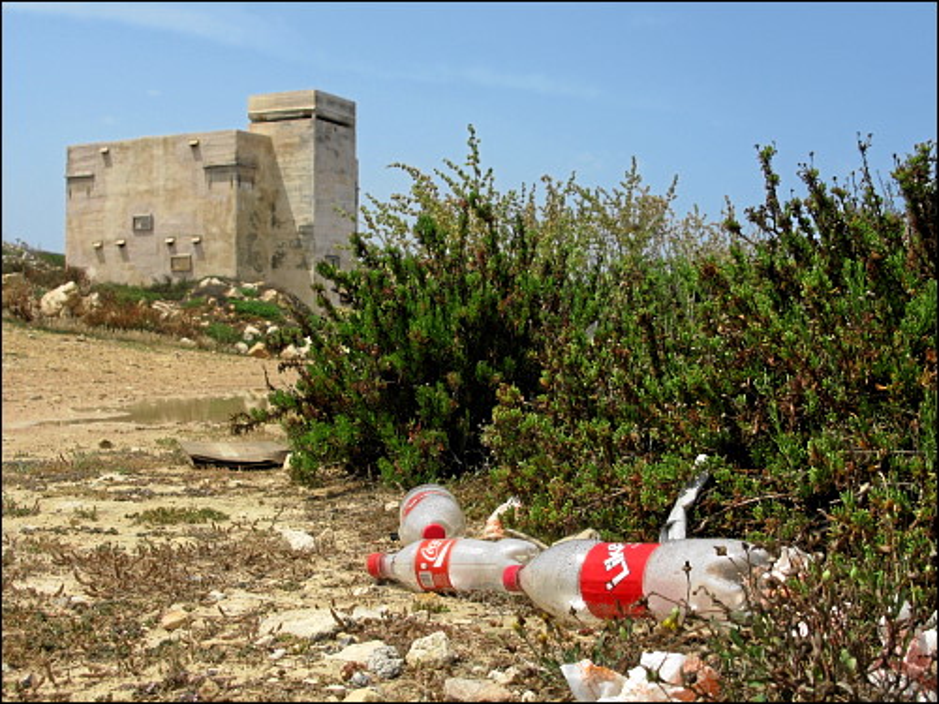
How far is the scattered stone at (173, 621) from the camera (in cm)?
359.9
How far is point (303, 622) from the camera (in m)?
3.51
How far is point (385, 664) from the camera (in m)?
3.10
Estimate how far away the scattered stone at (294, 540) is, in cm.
485.5
